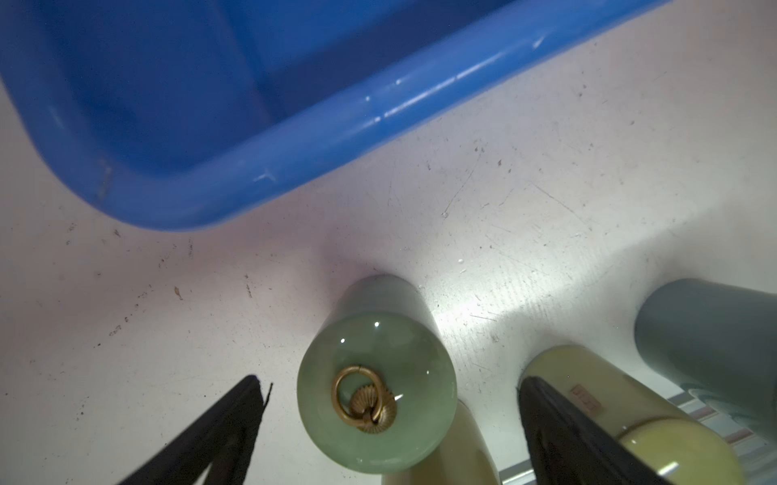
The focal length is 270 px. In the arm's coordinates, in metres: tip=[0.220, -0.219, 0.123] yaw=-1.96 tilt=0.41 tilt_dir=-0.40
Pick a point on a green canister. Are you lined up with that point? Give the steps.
Green canister: at (376, 379)
Where the gripper would land: (390, 353)
Error right in the image ≈ -0.006 m
Error up in the image ≈ -0.009 m
Image right, in the arm's axes = (cos(yaw), sin(yaw)) = (cos(-1.96), sin(-1.96)) = (-0.379, -0.925)
Image up, in the arm's axes = (-sin(yaw), cos(yaw)) = (0.925, -0.379)
Move = error right × image right + error up × image up = -0.006 × (-0.379, -0.925) + (-0.009) × (0.925, -0.379) = (-0.006, 0.009) m
Goal = tip + move = (0.220, -0.219) + (-0.006, 0.009) = (0.214, -0.210) m
Distance to move = √((-0.006)² + 0.009²) = 0.011 m
Lined up (within 0.02 m)? 0.011 < 0.02, so yes
